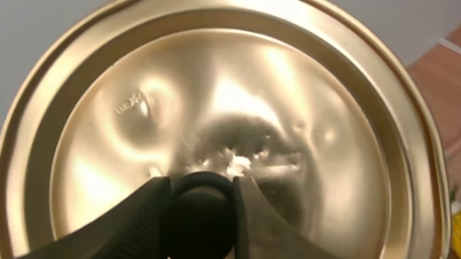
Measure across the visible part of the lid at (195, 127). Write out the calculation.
Actual size ~ 16.2 cm
Opposite edges: (14, 103), (442, 161)
Apparent size = sqrt((442 - 14)**2 + (161 - 103)**2) = 432 px
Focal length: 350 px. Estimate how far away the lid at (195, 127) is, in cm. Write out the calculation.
Distance = focal length * actual size / apparent size = 350 * 16.2 / 432 = 13.1 cm
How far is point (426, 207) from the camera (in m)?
0.125
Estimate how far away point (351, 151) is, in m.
0.137
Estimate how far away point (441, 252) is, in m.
0.122
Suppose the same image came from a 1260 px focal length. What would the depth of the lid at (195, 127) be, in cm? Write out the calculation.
Distance = focal length * actual size / apparent size = 1260 * 16.2 / 432 = 47.2 cm
